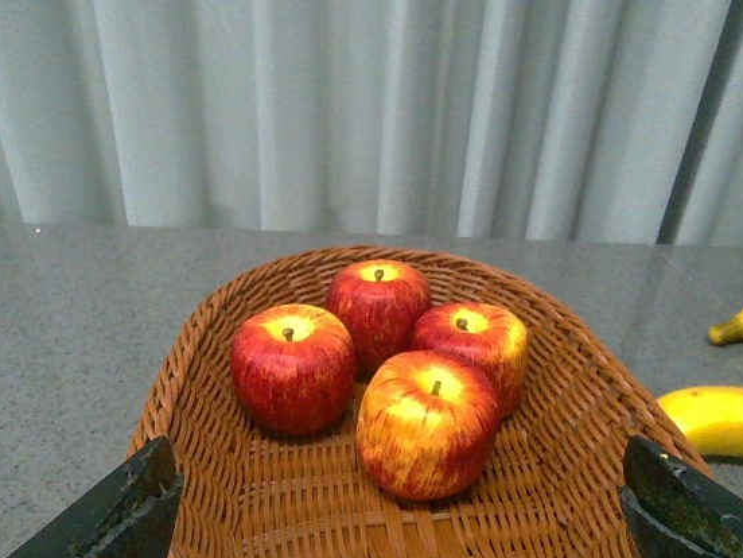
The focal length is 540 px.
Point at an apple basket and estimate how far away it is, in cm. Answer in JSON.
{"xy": [292, 551], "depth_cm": 24.4}
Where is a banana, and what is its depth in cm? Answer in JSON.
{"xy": [726, 421], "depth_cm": 31.4}
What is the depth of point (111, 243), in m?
0.610
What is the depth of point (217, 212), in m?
0.701
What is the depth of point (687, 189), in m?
0.627
